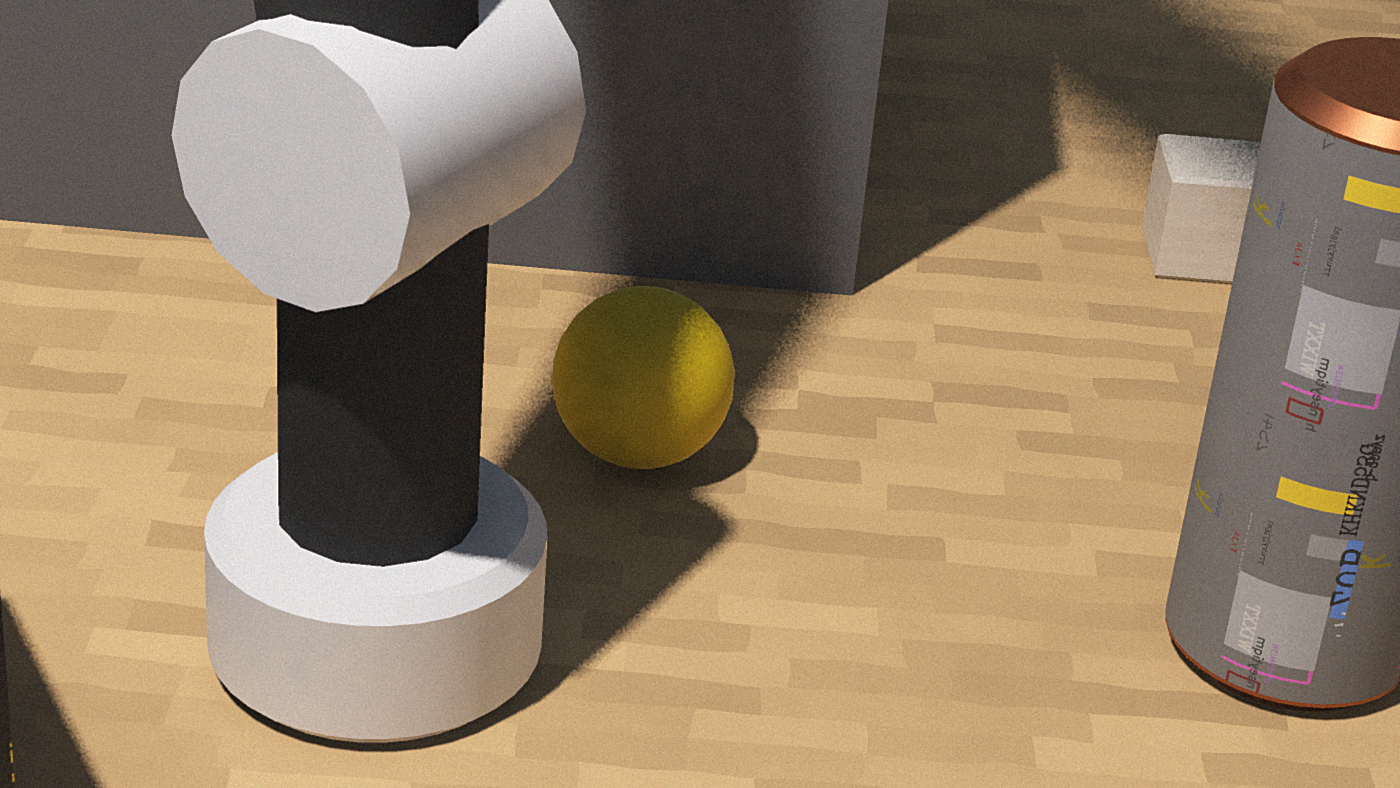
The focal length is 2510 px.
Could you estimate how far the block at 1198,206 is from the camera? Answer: approximately 27.2 inches
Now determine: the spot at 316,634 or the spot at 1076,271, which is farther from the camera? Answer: the spot at 1076,271
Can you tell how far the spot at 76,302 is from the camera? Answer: approximately 25.3 inches
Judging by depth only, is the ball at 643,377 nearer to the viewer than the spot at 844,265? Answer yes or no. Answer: yes
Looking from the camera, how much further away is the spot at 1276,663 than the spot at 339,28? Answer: approximately 3.4 inches
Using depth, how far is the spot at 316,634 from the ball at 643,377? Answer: approximately 4.6 inches
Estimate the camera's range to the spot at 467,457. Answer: approximately 19.2 inches
